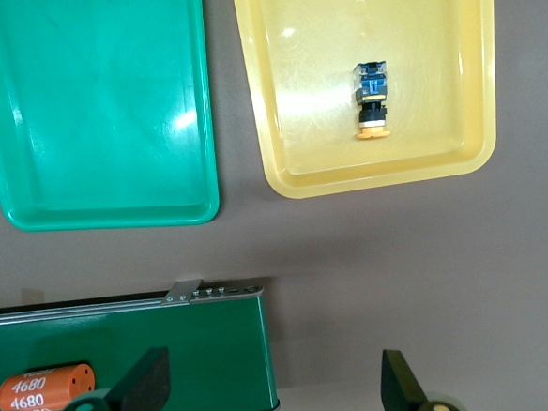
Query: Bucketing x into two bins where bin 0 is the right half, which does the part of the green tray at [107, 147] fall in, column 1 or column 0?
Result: column 1
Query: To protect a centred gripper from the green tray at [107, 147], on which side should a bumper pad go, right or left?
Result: left
